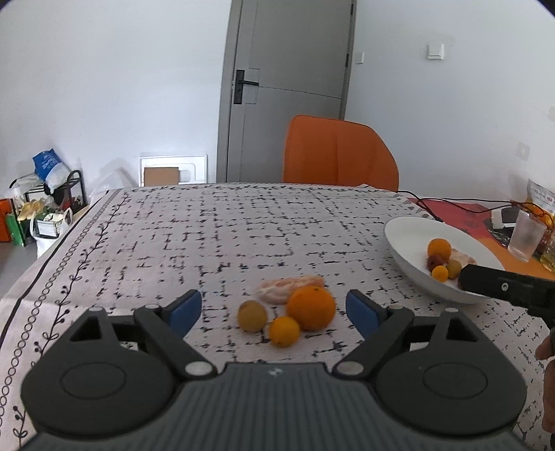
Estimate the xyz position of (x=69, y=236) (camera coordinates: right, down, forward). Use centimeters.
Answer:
(-30.2, 0.6, 29.1)

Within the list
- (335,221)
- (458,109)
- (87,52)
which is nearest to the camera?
(335,221)

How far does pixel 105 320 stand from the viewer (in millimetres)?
75

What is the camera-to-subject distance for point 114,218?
1.158 ft

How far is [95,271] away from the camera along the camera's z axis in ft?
0.775

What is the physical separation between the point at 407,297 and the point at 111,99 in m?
1.819

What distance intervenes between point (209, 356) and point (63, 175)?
5.851ft

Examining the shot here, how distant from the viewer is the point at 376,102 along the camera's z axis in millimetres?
1324

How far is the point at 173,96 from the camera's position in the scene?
4.515ft

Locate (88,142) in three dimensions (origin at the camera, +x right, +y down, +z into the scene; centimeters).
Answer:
(-126.4, -60.6, 133.2)

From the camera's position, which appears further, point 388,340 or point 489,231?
point 489,231

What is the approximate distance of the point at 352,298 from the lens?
0.129 m

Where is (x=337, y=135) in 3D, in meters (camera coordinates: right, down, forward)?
(0.222, -0.343, 0.854)

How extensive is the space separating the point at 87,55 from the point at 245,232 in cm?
178.6

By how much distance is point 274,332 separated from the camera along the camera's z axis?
0.192 m

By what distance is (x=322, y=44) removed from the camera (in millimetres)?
1404

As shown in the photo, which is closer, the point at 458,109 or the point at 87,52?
the point at 458,109

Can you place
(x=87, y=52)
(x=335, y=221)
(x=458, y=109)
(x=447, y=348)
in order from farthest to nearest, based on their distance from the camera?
(x=87, y=52), (x=458, y=109), (x=335, y=221), (x=447, y=348)

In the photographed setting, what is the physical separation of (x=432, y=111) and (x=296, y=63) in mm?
961

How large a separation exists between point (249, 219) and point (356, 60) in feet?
5.548

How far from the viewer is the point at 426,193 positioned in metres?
1.051

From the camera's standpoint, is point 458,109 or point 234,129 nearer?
point 458,109

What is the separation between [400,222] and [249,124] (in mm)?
1447
